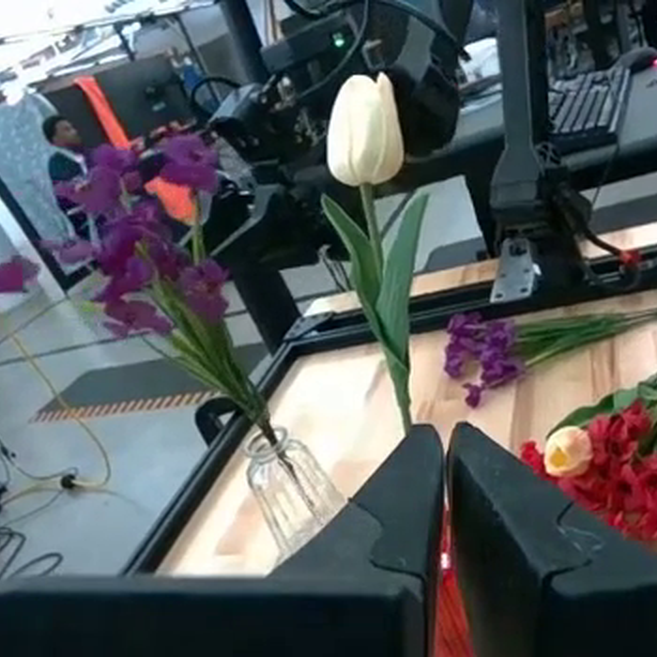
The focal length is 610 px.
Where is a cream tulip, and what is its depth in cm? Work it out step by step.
Position in the image: (366, 128)
Opposite edges: (366, 76), (366, 186)
Size in the image = 186 - 76 = 110 px
True size: about 4.6 cm
Depth = focal length * true size / size in the image = 610 * 4.6 / 110 = 25.5 cm
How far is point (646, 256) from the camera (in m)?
0.687
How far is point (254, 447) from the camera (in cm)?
47.9
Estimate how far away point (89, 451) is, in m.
2.795
